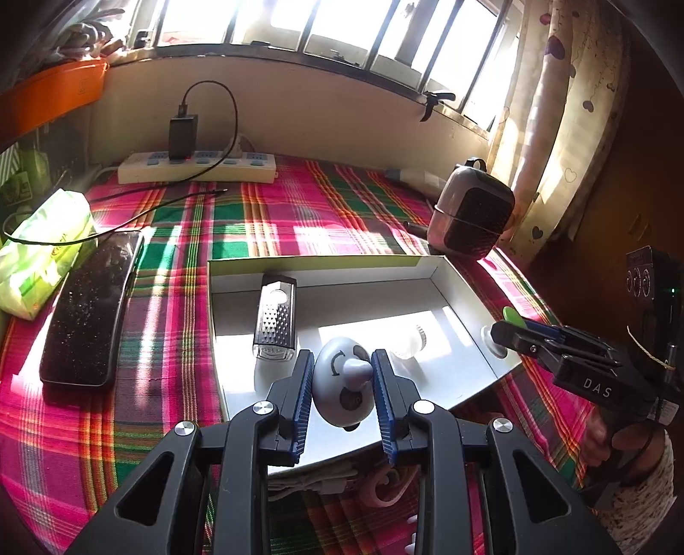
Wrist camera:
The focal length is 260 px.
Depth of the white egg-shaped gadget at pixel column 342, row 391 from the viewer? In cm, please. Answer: 10.8
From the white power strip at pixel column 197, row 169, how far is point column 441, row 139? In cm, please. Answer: 55.1
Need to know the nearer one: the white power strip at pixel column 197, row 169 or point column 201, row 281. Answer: point column 201, row 281
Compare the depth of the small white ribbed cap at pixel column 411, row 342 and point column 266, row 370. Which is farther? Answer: small white ribbed cap at pixel column 411, row 342
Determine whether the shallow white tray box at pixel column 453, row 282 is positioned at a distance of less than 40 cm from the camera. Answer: yes
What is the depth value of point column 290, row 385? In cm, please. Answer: 9.3
